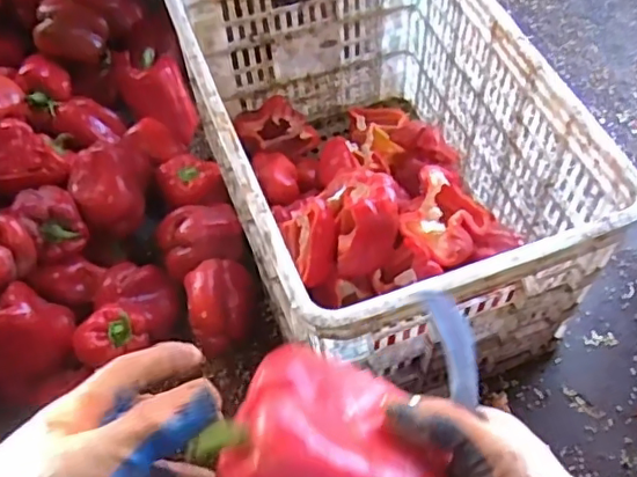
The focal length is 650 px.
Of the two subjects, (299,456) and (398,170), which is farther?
(398,170)

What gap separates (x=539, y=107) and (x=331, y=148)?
1.088ft

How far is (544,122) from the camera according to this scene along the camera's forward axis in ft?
2.252

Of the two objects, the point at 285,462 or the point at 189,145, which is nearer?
the point at 285,462

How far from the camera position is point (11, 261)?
732mm

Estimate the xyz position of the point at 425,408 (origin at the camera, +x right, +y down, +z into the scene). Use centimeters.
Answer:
(6.1, 9.6, 35.7)

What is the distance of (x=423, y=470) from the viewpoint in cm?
34.5

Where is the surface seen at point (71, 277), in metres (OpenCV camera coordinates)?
(-0.295, 0.049, 0.802)

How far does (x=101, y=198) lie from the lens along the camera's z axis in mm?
811

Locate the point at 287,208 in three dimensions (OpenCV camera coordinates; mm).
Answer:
(-42, -41, 951)

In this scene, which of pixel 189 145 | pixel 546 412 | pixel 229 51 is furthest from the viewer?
pixel 189 145

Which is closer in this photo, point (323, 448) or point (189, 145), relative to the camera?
point (323, 448)

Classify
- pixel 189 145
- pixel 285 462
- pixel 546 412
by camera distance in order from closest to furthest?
1. pixel 285 462
2. pixel 546 412
3. pixel 189 145

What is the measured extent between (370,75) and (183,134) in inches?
11.39

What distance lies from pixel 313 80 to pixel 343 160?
0.128 meters

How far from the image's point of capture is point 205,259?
77.3cm

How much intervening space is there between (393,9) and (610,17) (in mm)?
401

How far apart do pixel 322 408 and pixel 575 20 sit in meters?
0.936

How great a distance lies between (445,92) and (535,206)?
0.226m

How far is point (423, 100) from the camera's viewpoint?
38.12 inches

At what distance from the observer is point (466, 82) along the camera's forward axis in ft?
2.701

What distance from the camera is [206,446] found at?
356mm

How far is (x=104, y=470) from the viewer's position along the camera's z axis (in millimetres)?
276
